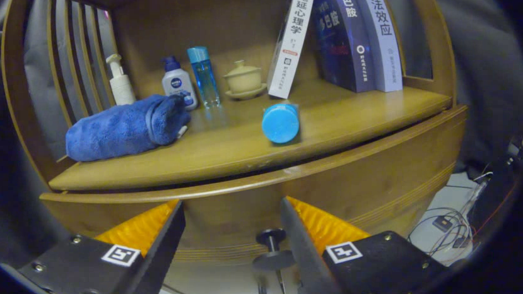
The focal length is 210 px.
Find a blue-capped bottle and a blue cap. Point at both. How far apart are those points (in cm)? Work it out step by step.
Blue-capped bottle: at (197, 53), depth ≈ 37.7 cm
Blue cap: at (279, 123), depth ≈ 16.7 cm
Gap in the image plane ≈ 19.2 cm
Depth gap = 37.7 - 16.7 = 21.0 cm
Total distance = √(gap in the image plane² + depth gap²) = √(19.2² + 21.0²) = 28.5 cm
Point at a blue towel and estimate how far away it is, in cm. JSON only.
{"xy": [136, 127], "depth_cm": 21.7}
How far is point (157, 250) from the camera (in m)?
0.075
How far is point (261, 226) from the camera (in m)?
0.146
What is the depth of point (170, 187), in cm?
16.7
